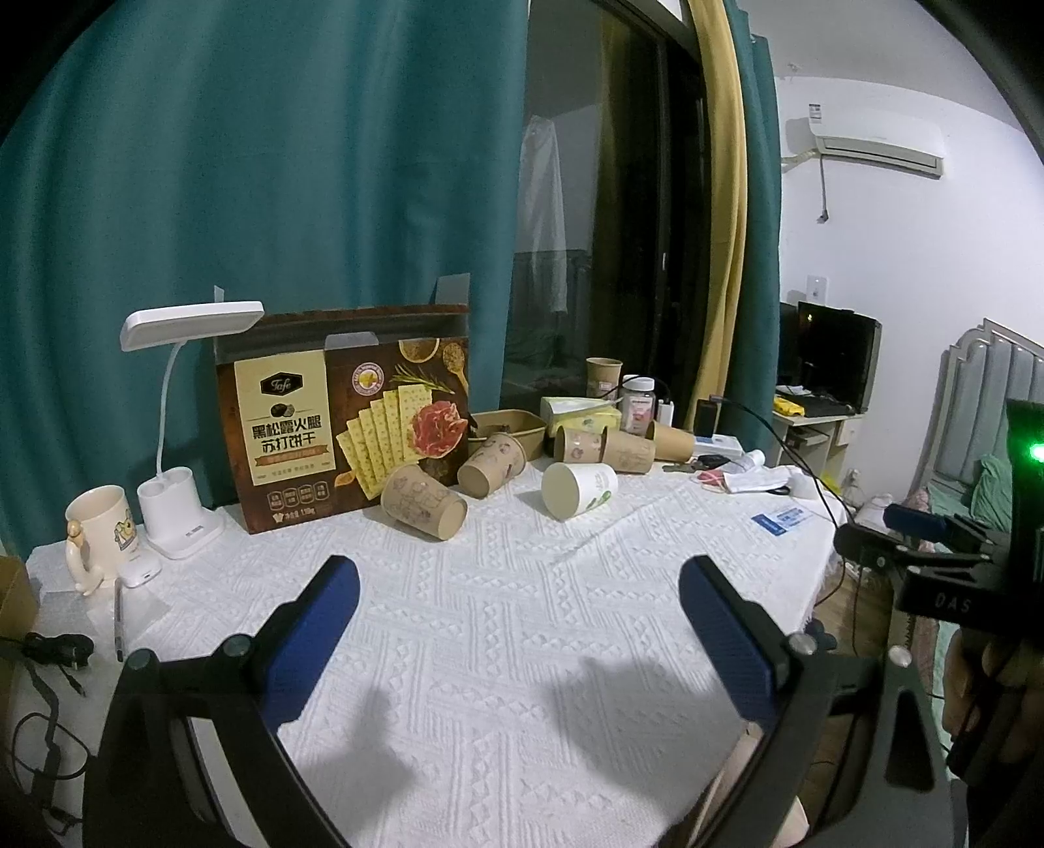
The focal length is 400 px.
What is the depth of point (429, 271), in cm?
57.0
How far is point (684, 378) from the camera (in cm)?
117.9
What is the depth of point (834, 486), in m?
1.56
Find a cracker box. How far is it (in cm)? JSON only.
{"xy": [335, 398], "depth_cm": 43.6}
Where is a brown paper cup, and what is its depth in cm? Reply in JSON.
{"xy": [415, 499], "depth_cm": 43.9}
